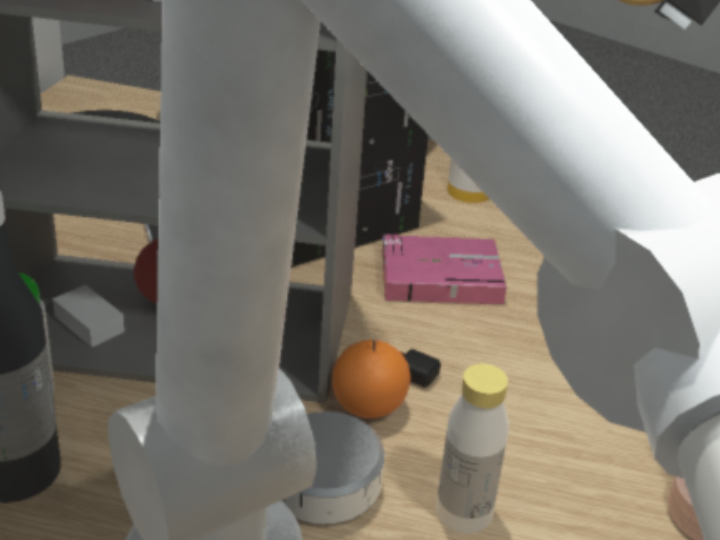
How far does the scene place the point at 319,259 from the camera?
972 millimetres

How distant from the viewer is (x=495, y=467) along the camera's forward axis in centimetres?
66.3

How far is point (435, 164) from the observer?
116.1 centimetres

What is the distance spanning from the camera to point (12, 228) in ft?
2.73

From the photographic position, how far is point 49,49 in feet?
4.19

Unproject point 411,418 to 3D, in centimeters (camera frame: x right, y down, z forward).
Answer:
(4.3, 12.1, 78.7)

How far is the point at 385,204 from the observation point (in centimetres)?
98.5

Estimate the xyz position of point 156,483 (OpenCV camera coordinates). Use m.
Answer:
(-0.109, 0.114, 0.529)

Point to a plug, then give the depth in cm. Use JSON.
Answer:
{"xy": [421, 366], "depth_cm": 81.5}

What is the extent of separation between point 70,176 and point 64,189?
2.1 cm

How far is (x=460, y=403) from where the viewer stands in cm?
65.0

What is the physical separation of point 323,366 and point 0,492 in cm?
24.7

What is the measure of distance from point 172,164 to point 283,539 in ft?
1.01

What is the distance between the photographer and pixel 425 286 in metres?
0.91

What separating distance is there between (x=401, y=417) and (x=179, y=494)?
28.8cm
